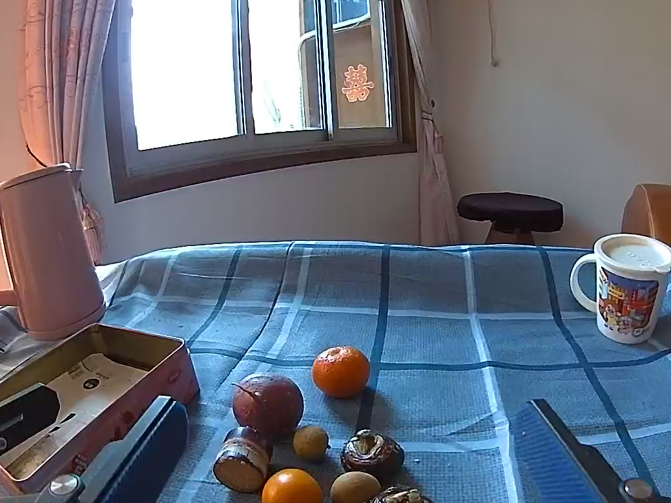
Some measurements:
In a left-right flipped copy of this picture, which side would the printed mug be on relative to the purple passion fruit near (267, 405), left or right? left
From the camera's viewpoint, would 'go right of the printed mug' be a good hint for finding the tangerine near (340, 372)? no
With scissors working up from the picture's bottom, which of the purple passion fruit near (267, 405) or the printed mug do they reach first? the purple passion fruit
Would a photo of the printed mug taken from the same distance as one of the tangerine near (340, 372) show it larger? yes
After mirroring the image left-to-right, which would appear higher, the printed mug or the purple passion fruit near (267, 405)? the printed mug
